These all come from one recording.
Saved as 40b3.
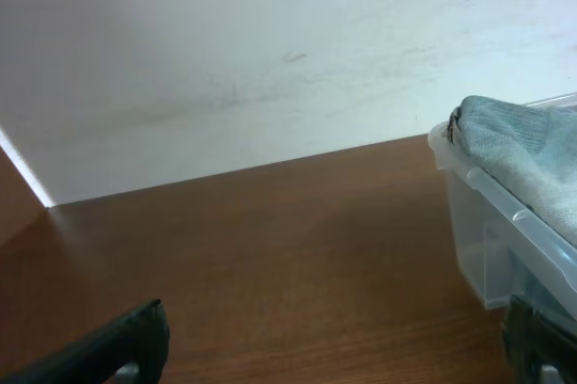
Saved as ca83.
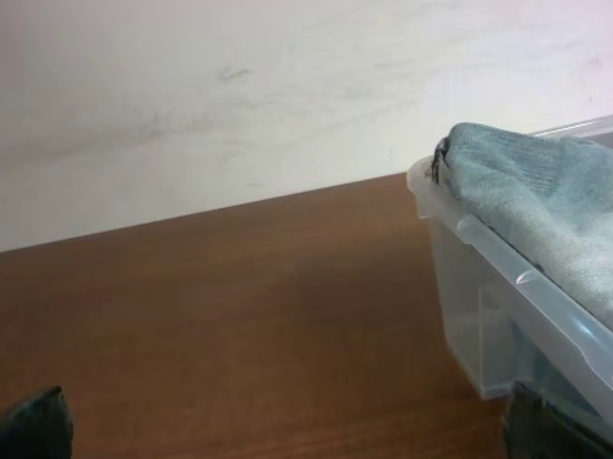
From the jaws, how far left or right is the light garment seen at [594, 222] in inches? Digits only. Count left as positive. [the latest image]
-5.4
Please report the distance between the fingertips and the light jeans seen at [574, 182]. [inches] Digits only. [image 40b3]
6.4
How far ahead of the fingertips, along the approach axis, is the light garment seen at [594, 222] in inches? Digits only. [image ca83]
4.6
